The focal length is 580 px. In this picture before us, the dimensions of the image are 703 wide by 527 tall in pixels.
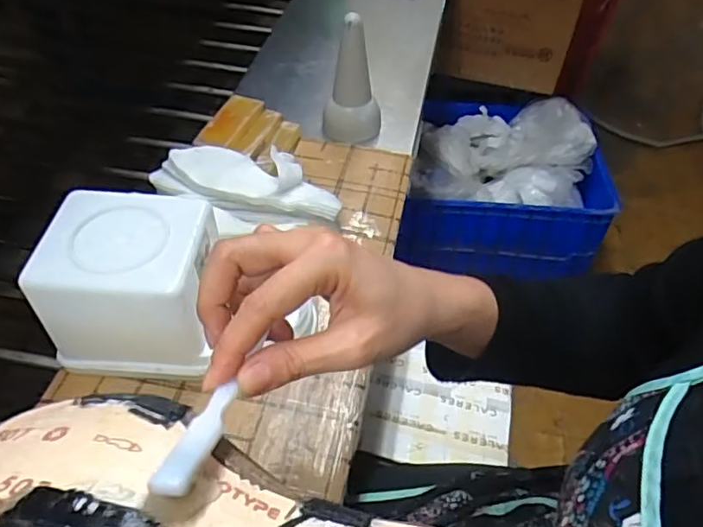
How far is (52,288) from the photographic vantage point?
0.38m

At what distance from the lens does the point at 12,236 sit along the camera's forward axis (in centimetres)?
99.0

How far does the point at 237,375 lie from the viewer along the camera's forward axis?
25.5 centimetres

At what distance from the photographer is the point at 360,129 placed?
69.3cm

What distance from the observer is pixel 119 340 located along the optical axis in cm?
42.7

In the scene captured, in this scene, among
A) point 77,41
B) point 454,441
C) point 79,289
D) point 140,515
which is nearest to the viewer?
point 140,515

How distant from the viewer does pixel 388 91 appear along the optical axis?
758 mm

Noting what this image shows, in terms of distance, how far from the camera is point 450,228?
4.531 ft

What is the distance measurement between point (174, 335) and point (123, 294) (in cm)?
5.4

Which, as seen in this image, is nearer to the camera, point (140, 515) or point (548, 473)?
point (140, 515)

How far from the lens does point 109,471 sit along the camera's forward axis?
0.744 ft

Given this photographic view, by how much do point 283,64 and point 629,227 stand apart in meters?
1.36

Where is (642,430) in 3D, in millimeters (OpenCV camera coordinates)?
(120, 69, 238)

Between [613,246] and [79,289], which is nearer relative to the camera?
[79,289]

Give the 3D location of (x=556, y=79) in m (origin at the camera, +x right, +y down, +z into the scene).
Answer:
(0.546, -0.492, 1.542)

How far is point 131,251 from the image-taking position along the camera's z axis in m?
0.41

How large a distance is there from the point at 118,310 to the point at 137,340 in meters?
0.04

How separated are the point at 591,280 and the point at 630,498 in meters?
0.20

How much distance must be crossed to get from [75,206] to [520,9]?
1.26 metres

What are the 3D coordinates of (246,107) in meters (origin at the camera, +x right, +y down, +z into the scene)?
(-0.114, -0.171, 0.644)

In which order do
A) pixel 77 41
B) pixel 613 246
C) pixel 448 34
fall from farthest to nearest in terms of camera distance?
pixel 613 246 → pixel 448 34 → pixel 77 41

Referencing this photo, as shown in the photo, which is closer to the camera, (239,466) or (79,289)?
(239,466)

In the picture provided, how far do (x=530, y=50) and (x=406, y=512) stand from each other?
4.354 feet
